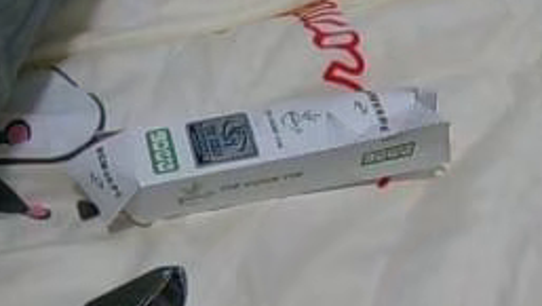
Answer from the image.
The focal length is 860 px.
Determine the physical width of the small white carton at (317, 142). Roughly 0.034 m
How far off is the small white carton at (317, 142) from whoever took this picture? Roughly 0.336 m
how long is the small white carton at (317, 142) Roughly 0.146 m
